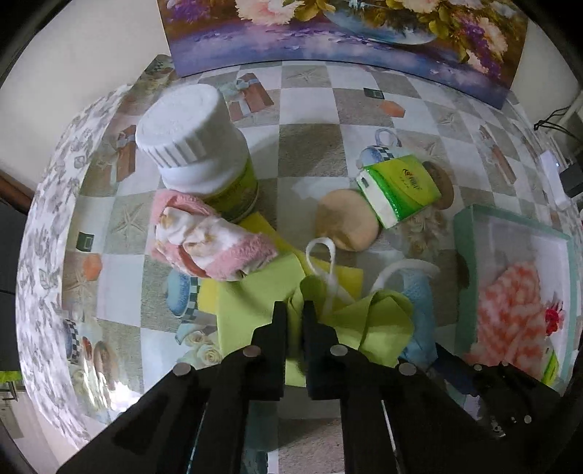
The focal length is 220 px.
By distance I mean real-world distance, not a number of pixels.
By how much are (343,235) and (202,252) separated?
97 mm

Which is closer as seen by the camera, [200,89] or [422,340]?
[200,89]

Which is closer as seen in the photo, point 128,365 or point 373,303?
point 373,303

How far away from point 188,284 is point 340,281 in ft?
0.392

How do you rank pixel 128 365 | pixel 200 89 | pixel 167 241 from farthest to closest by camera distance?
pixel 128 365 → pixel 167 241 → pixel 200 89

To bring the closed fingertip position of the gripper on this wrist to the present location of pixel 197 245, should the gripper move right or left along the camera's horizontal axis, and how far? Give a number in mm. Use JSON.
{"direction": "left", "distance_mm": 49}

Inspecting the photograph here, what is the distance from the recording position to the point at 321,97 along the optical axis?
21.2 centimetres

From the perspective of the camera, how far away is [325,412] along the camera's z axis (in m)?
0.140

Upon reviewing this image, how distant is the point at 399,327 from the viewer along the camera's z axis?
11.2 cm

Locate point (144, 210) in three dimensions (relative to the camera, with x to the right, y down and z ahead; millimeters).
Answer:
(-147, -40, 187)

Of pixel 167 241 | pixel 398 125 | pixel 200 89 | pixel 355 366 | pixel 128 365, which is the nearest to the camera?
pixel 355 366

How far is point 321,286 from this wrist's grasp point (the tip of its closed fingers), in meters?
0.023

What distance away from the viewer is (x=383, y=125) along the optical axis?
0.651 ft

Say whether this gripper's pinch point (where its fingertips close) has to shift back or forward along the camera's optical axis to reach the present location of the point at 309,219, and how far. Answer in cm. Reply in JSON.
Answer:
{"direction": "forward", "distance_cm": 4.7}

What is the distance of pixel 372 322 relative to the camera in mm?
115

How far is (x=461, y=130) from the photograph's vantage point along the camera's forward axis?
0.196 m

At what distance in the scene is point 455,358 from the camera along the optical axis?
116 millimetres

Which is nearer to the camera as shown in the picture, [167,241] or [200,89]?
[200,89]

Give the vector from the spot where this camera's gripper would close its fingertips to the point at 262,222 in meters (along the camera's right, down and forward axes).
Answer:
(-0.020, -0.054, 0.025)

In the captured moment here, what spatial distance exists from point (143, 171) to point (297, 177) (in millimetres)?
172

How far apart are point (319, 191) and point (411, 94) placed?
21.1 centimetres

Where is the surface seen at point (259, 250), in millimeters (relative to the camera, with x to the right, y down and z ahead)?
(-16, 0, 114)

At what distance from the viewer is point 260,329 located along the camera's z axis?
3.75 inches

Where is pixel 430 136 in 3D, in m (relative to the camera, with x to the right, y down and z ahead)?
(0.159, -0.130, 0.194)

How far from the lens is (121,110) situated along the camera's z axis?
0.206 metres

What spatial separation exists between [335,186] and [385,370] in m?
0.152

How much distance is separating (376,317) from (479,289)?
13.2cm
